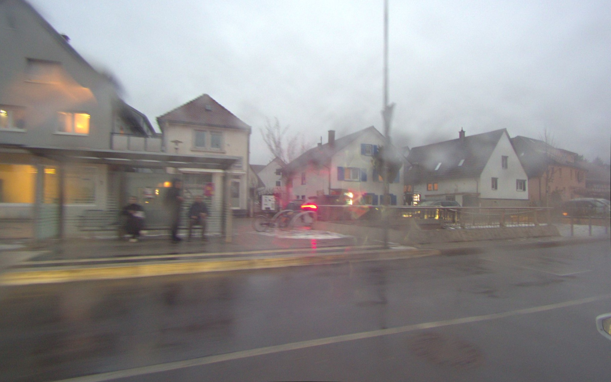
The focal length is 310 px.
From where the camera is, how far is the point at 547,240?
10.5m

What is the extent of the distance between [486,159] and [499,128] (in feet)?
14.7

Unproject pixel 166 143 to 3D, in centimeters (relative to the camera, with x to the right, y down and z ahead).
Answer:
(-948, -324, 2109)

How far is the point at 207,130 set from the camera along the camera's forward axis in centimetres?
2220

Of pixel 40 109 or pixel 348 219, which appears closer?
pixel 348 219

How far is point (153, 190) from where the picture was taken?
31.9 feet

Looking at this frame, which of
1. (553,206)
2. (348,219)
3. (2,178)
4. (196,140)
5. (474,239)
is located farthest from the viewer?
(196,140)

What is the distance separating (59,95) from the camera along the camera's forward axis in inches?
728

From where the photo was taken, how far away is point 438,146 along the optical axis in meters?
42.6

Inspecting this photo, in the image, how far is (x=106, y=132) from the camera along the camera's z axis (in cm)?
1920

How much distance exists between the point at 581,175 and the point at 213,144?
60.6m

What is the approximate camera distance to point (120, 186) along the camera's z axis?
930 cm

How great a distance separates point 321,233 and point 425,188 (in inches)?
1311

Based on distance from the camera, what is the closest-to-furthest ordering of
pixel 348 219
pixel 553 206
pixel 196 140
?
pixel 348 219 < pixel 553 206 < pixel 196 140

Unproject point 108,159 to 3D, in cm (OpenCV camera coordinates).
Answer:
(-583, -94, 914)

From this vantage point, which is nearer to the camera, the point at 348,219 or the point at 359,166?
the point at 348,219

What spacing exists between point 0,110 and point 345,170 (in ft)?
77.6

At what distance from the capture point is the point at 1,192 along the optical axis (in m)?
17.8

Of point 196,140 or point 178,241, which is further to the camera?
point 196,140

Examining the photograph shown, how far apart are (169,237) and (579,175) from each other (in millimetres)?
65838

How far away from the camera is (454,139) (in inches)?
1609

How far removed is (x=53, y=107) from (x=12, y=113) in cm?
218

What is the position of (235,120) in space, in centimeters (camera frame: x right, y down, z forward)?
(-529, -513, 2286)
